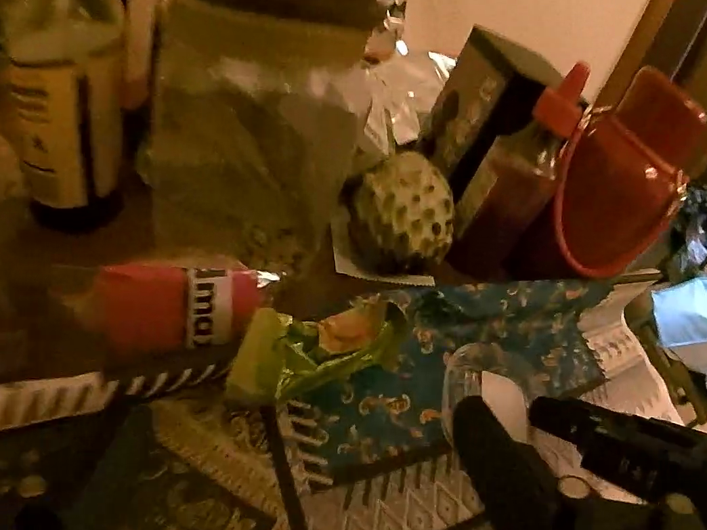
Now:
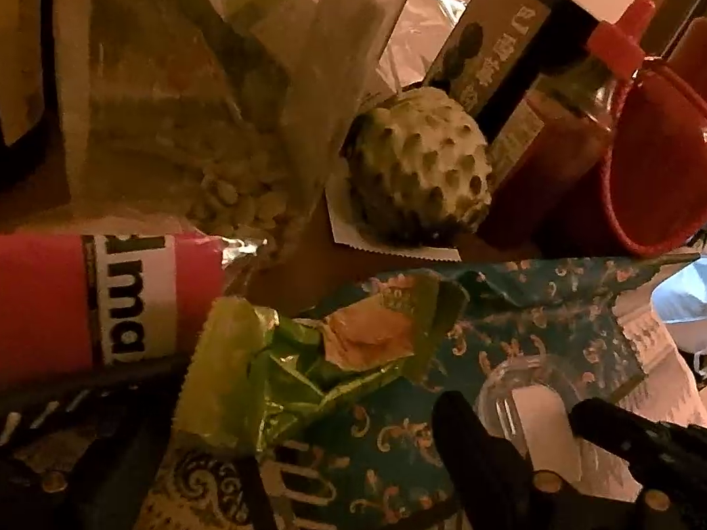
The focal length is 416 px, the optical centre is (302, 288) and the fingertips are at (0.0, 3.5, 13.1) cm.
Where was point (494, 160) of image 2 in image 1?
[460, 206]
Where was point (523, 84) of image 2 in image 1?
[487, 144]
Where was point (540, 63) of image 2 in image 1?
[499, 127]
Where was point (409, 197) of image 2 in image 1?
[387, 239]
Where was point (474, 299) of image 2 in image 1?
[437, 312]
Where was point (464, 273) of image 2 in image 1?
[426, 293]
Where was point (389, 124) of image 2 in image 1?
[374, 186]
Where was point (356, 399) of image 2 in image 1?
[345, 378]
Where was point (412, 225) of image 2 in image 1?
[390, 260]
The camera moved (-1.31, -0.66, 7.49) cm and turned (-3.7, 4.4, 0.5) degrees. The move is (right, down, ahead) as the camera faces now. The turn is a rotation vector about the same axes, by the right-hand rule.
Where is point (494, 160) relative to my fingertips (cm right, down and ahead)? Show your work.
Same point in image 1: (460, 206)
Lens distortion: too large to triangulate
Depth ~ 20.5 cm
Right of the camera ~ 10.6 cm
Down from the camera ~ -7.1 cm
Offset = (right, down, depth) - fingertips = (10.6, -7.1, 20.5) - (0.0, 3.5, 13.1) = (10.6, -10.6, 7.4) cm
Between the fingers? no
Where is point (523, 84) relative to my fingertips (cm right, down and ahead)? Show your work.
Same point in image 1: (487, 144)
Lens distortion: too large to triangulate
Depth ~ 18.5 cm
Right of the camera ~ 12.2 cm
Down from the camera ~ -11.2 cm
Offset = (right, down, depth) - fingertips = (12.2, -11.2, 18.5) - (0.0, 3.5, 13.1) = (12.2, -14.7, 5.4) cm
Between the fingers? no
